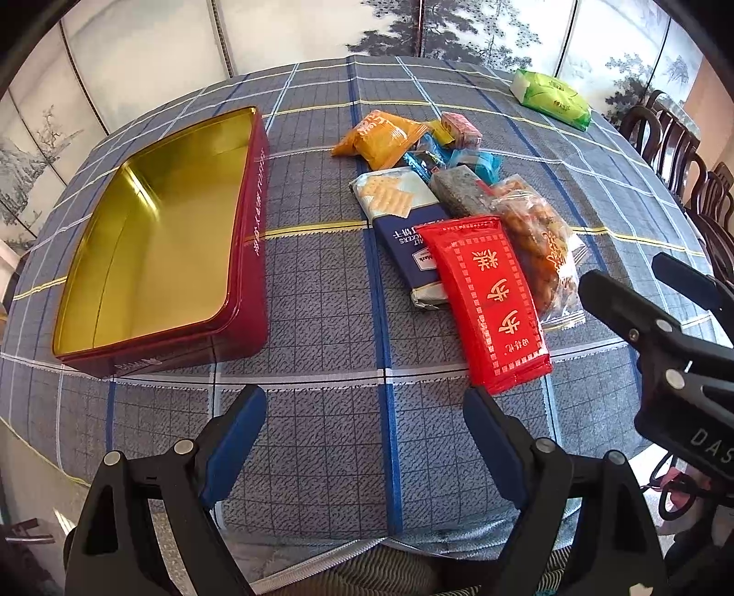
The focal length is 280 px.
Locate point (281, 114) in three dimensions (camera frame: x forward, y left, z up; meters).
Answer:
(0.285, 0.107, 0.252)

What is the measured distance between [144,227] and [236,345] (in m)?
0.20

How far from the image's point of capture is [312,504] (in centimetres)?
12.4

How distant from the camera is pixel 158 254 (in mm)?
196

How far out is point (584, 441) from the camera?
5.07 inches

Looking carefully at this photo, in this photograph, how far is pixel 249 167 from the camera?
164mm

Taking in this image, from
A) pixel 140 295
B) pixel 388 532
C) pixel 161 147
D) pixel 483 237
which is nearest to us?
pixel 388 532

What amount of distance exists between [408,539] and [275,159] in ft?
1.05

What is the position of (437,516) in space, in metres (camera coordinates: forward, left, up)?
(0.119, -0.039, -0.111)

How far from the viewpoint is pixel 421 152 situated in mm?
202

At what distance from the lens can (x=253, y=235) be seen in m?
0.16

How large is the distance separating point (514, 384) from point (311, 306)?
13.2cm

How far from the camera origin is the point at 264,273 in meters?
0.18

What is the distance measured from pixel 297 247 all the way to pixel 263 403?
0.12 metres

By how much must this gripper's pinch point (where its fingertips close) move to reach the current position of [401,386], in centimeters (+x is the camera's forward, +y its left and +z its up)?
(2.0, -2.0, -0.6)

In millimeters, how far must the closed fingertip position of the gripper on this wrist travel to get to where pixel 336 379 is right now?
28

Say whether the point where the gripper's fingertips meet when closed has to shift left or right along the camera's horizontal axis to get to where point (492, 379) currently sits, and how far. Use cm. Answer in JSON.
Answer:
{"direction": "right", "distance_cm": 6.9}

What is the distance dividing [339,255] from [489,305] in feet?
0.34

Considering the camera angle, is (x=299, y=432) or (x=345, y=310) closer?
(x=299, y=432)

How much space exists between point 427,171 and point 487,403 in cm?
18.4

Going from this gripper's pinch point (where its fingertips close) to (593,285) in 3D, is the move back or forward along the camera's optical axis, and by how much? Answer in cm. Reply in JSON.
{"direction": "back", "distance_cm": 4.1}

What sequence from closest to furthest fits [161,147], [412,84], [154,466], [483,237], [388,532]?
[154,466], [388,532], [483,237], [161,147], [412,84]

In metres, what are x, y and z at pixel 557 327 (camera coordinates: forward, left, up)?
(0.163, -0.133, -0.011)

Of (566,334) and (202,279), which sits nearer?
(566,334)

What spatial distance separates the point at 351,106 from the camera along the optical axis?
285 mm

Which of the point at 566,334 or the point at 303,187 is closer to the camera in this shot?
the point at 566,334

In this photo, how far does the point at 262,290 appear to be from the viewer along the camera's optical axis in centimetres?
16.8
